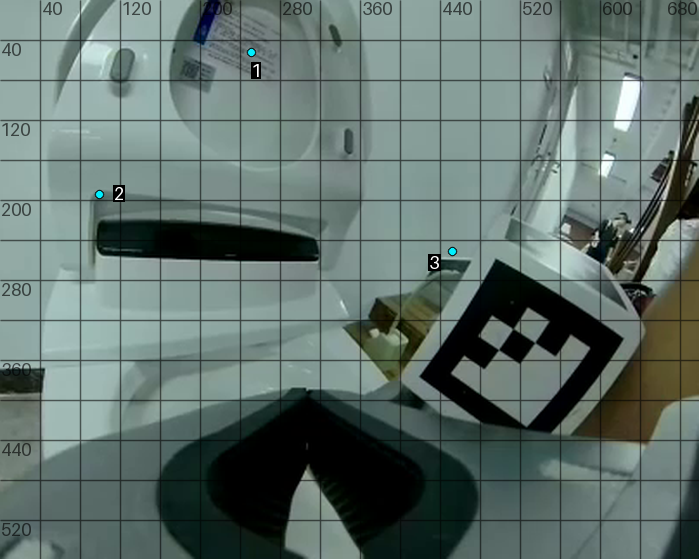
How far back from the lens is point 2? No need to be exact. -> 17 centimeters
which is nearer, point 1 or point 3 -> Point 1
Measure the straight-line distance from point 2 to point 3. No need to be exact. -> 145 centimeters
